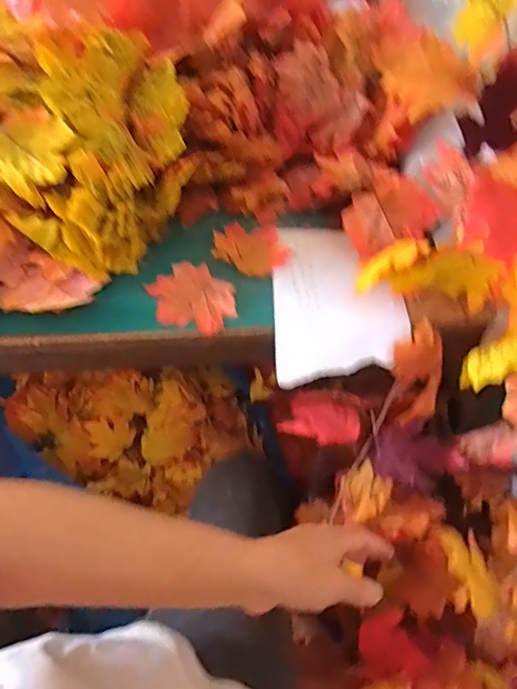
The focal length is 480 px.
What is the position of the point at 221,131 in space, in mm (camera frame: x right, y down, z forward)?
(-41, -236, 536)

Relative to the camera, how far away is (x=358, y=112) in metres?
0.578

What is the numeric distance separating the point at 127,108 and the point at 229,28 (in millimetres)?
149

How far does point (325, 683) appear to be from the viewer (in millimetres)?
641

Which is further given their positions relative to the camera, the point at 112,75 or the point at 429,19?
the point at 429,19

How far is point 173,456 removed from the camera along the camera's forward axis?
92.5 centimetres

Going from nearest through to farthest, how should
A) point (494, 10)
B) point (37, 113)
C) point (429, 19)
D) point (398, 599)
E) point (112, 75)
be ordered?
point (494, 10), point (37, 113), point (112, 75), point (398, 599), point (429, 19)

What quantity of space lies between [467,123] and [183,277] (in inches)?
11.89

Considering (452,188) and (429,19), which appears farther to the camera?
(429,19)

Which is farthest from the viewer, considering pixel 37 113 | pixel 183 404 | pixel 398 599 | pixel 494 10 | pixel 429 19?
pixel 183 404

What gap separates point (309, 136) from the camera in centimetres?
62.2

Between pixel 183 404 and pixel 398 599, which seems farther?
pixel 183 404

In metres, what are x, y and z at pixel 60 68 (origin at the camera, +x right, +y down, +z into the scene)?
(-0.214, -0.298, 0.522)

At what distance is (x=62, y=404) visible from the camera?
922 mm

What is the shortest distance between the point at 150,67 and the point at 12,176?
22.3 cm

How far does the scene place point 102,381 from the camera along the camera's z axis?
0.928 metres

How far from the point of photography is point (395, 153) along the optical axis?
1.899ft

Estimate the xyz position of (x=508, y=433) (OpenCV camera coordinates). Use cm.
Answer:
(26.4, 9.4, 51.1)

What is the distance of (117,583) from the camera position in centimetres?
30.3

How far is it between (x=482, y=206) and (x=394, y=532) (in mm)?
365

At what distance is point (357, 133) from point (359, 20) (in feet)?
0.471

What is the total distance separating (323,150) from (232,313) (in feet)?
0.868

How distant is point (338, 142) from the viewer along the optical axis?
0.599m
